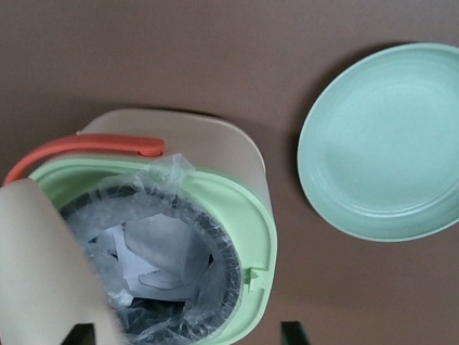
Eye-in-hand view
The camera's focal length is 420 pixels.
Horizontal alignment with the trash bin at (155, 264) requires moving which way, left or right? left
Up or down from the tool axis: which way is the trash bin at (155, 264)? down
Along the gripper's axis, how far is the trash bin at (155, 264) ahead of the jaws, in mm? 147 millimetres
